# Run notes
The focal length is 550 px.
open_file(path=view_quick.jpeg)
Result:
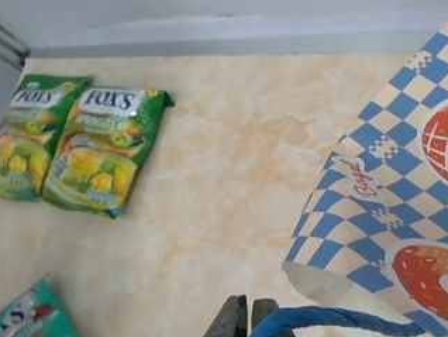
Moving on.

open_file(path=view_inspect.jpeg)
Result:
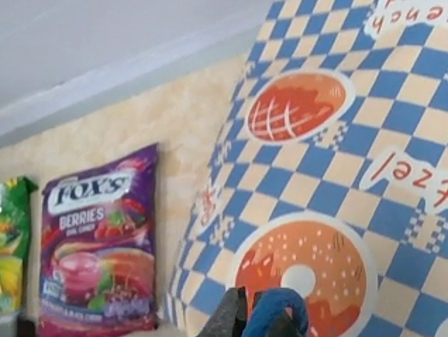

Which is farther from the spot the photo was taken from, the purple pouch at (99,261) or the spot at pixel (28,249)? The spot at pixel (28,249) is further away.
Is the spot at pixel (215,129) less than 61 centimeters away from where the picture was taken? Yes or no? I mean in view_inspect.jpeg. Yes
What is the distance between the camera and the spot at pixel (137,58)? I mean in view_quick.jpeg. Approximately 66.8 centimeters.
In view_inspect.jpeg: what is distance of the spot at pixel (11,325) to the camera It's roughly 30.9 centimeters from the lens.
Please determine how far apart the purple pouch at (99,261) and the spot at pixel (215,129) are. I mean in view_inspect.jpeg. Looks like 14.9 centimeters.
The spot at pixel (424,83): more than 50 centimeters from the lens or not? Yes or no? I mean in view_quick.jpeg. No
